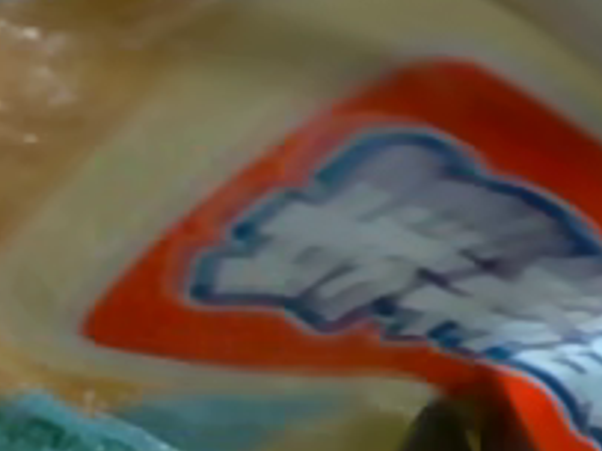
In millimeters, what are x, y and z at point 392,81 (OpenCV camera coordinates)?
(9, -14, 90)

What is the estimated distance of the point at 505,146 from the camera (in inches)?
3.54

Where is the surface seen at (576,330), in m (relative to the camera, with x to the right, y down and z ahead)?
(0.028, 0.011, 0.097)

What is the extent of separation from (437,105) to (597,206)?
0.060 ft

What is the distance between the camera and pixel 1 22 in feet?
0.349

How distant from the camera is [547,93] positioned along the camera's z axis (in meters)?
0.088

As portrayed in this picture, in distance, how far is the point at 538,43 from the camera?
3.40 inches

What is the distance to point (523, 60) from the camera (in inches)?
3.43

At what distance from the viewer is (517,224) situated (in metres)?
0.093

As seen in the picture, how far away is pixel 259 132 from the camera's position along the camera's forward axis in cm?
9.6

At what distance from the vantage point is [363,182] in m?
0.094

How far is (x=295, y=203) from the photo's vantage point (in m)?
0.098

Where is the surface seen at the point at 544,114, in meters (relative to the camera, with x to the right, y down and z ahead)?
(0.023, -0.010, 0.088)
